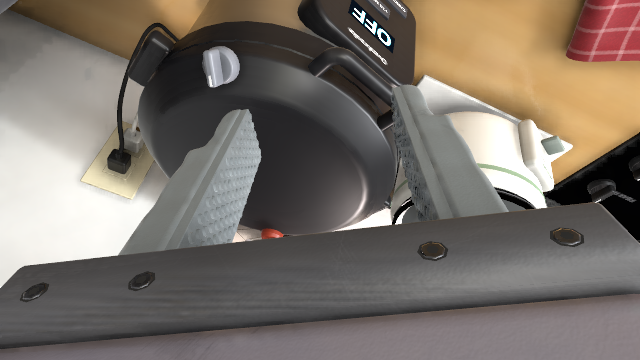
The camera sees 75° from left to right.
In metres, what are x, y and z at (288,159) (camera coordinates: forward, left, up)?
(0.399, 0.030, 0.019)

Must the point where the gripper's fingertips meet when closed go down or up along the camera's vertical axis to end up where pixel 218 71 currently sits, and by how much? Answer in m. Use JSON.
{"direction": "up", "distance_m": 0.062}

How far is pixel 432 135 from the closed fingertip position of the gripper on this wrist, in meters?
0.066

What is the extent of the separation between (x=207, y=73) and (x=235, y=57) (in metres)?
0.028

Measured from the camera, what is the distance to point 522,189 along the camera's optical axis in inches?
20.91

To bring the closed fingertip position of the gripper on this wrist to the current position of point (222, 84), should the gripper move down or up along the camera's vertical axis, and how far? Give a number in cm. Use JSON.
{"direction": "up", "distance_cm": 5.6}

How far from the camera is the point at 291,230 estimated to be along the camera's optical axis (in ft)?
1.692

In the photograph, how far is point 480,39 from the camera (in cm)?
55.3

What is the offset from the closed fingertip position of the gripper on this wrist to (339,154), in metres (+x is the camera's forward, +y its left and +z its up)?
(0.202, -0.016, -0.001)

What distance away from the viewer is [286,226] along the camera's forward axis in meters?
0.508

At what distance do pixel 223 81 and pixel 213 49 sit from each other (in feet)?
0.087

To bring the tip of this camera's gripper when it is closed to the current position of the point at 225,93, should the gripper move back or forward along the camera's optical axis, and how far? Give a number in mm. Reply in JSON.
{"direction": "forward", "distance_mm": 173}

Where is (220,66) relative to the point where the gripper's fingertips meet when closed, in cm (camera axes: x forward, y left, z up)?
(15.3, 8.1, 6.6)

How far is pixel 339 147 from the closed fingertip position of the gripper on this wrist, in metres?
0.196

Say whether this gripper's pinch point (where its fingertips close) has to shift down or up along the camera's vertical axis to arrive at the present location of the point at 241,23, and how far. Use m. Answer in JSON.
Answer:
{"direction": "up", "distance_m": 0.114}

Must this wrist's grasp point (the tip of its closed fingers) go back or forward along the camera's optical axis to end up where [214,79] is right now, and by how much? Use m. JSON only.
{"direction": "forward", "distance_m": 0.147}

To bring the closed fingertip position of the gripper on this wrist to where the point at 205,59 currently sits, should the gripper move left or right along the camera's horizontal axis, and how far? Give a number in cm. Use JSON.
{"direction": "left", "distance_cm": 9.0}

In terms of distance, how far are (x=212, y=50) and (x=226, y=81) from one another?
27mm

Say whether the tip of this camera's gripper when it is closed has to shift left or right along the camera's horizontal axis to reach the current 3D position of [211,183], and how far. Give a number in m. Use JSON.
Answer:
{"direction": "left", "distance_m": 0.034}

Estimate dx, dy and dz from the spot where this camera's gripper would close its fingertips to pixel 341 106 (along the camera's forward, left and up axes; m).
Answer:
(0.177, -0.017, 0.038)
